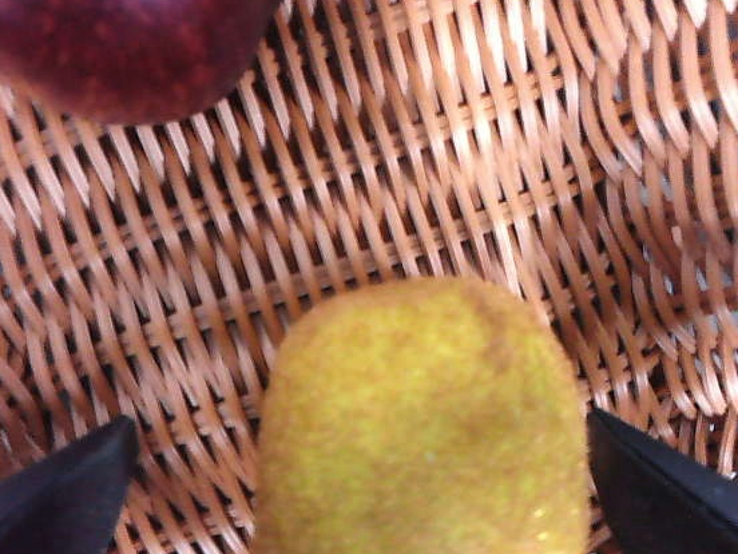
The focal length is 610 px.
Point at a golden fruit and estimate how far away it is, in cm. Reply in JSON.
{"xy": [420, 442], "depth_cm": 8.9}
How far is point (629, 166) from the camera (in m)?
0.13
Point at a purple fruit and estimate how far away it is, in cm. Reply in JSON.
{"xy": [111, 30], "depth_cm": 8.1}
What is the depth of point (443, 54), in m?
0.13
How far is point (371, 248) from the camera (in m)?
0.13
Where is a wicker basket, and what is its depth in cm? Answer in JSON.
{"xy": [395, 161], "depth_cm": 13.2}
